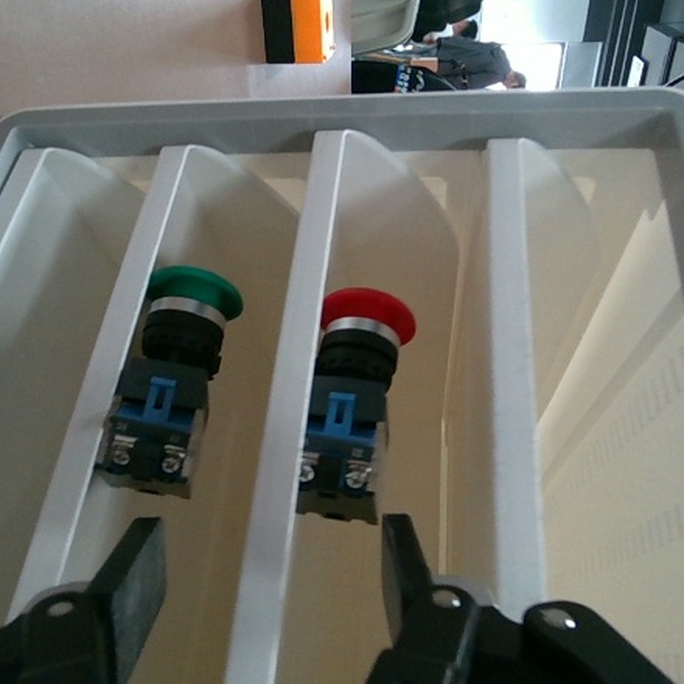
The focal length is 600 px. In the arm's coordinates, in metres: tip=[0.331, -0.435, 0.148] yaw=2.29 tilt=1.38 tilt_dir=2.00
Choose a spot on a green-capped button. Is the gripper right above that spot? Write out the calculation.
Green-capped button: pixel (181, 280)
Where the gripper would land: (66, 517)
Error right in the picture ≈ 0.070 m
Error up in the picture ≈ 0.052 m
Picture right, in the arm's axes = (cos(yaw), sin(yaw)) = (cos(2.29), sin(2.29)) = (-0.659, 0.752)
Picture up, in the arm's axes = (-sin(yaw), cos(yaw)) = (-0.752, -0.659)
Move = error right × picture right + error up × picture up = 0.070 × (-0.659, 0.752) + 0.052 × (-0.752, -0.659) = (-0.085, 0.018) m
Goal = tip + move = (0.331, -0.435) + (-0.085, 0.018) = (0.246, -0.417) m
Length of the move = √((-0.085)² + 0.018²) = 0.087 m
Lined up (within 0.02 m)? 0.087 ≥ 0.02, so no
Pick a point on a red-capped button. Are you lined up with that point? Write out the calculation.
Red-capped button: pixel (350, 302)
Where the gripper would land: (66, 517)
Error right in the picture ≈ 0.082 m
Error up in the picture ≈ 0.042 m
Picture right, in the arm's axes = (cos(yaw), sin(yaw)) = (cos(2.29), sin(2.29)) = (-0.659, 0.752)
Picture up, in the arm's axes = (-sin(yaw), cos(yaw)) = (-0.752, -0.659)
Move = error right × picture right + error up × picture up = 0.082 × (-0.659, 0.752) + 0.042 × (-0.752, -0.659) = (-0.086, 0.034) m
Goal = tip + move = (0.331, -0.435) + (-0.086, 0.034) = (0.245, -0.401) m
Length of the move = √((-0.086)² + 0.034²) = 0.092 m
Lined up (within 0.02 m)? 0.092 ≥ 0.02, so no
